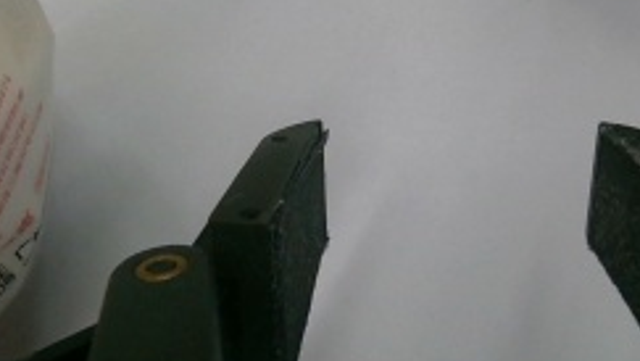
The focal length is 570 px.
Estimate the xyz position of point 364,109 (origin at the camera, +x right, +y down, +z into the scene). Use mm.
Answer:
(16, -25, 196)

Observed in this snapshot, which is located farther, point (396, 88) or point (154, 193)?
point (396, 88)

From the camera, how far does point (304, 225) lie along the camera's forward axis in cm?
9.2

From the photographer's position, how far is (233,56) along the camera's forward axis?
196mm

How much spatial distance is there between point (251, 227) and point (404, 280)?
108 mm

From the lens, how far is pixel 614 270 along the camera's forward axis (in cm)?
9.1

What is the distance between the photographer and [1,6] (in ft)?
0.360

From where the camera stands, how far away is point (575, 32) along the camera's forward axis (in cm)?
22.7

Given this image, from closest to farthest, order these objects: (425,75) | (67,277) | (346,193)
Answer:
1. (67,277)
2. (346,193)
3. (425,75)

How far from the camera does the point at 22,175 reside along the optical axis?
12.3cm

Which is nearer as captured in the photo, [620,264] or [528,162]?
[620,264]

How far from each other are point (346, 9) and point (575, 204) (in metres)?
0.110

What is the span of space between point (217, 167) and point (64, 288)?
0.051 metres

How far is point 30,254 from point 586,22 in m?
0.217

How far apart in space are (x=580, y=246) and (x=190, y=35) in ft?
0.495

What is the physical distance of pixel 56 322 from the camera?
6.19 inches

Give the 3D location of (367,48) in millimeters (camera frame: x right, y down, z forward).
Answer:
(18, -48, 206)

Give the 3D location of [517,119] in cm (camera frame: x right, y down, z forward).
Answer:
(7.4, -2.3, 20.5)

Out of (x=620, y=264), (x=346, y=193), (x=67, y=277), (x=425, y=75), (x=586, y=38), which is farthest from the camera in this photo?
(x=586, y=38)

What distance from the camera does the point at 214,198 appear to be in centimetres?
17.6

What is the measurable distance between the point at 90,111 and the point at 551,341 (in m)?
0.158

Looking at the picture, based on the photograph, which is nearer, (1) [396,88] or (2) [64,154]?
(2) [64,154]

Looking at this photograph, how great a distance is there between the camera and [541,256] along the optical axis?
185mm
